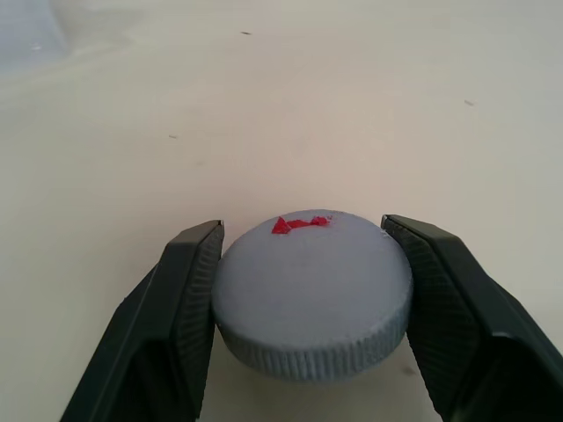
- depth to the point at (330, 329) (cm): 6.5
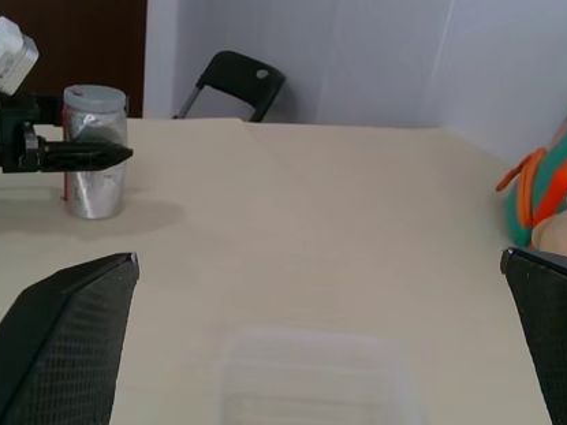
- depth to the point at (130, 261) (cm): 9.9
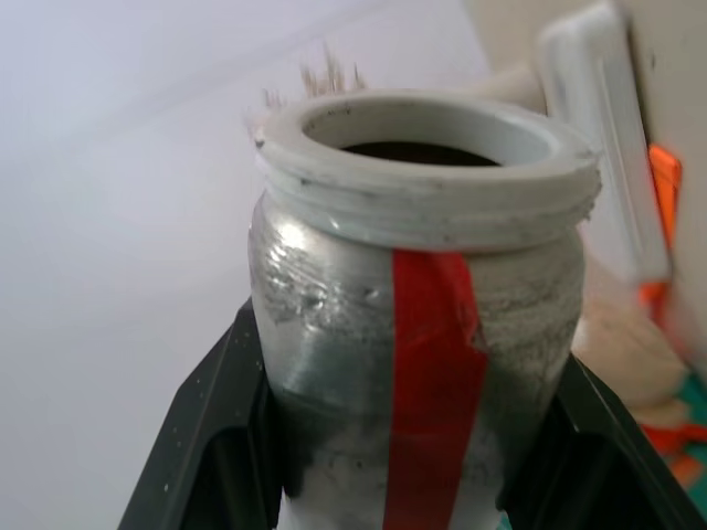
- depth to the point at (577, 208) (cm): 5.6
